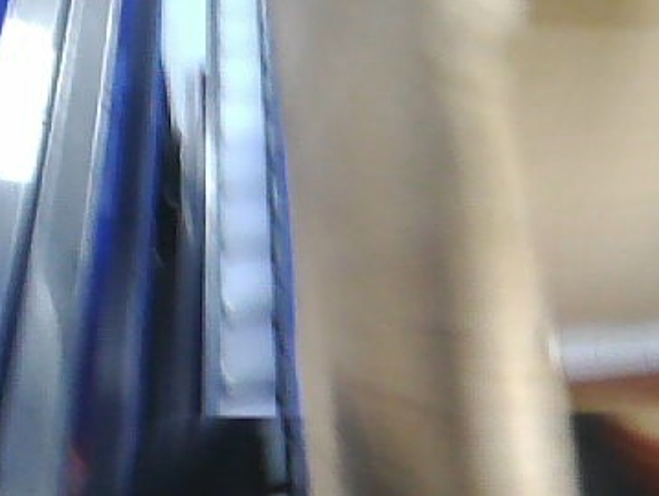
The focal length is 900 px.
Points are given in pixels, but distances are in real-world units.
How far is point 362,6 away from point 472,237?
0.037 m

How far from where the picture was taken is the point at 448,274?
0.278ft

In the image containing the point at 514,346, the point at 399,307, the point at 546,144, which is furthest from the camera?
the point at 546,144

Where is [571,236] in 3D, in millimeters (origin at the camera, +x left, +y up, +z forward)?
(-76, 4, 281)

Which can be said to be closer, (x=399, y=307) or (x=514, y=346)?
(x=514, y=346)

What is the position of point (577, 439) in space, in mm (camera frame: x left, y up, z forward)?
(-27, -21, 97)

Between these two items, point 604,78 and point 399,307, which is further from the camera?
point 604,78

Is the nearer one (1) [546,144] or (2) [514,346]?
(2) [514,346]

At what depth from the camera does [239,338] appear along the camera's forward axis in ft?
1.195

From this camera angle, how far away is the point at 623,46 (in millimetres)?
293

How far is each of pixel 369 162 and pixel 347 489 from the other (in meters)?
0.048

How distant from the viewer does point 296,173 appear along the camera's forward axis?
0.148 m

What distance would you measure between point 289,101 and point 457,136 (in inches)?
3.01

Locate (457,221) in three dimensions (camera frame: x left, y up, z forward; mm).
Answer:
(-12, 2, 81)

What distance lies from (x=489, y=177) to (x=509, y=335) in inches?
0.54

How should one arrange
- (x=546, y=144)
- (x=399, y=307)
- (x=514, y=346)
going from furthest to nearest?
(x=546, y=144), (x=399, y=307), (x=514, y=346)

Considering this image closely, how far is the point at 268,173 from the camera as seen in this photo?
15.47 inches

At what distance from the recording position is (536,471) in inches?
3.11

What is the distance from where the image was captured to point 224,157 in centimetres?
39.8

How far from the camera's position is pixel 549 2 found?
0.292m

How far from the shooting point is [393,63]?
0.093 m
